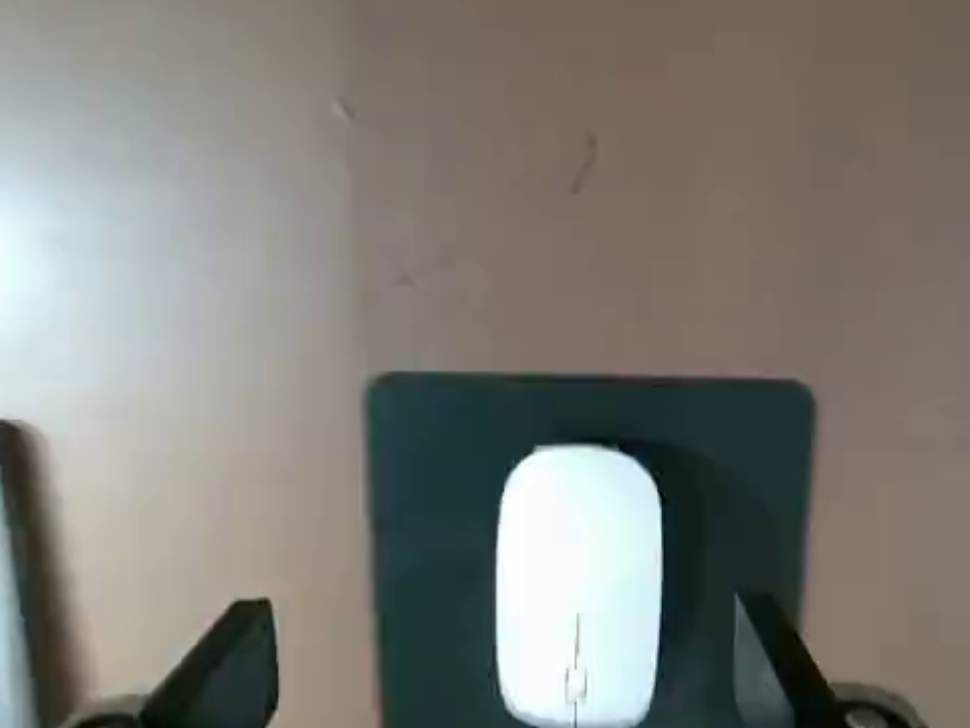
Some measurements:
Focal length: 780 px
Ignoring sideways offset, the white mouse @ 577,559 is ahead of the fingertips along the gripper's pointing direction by 114 millimeters.
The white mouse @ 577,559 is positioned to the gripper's right.
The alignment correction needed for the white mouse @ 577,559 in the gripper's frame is 16 millimeters to the right and 41 millimeters down.
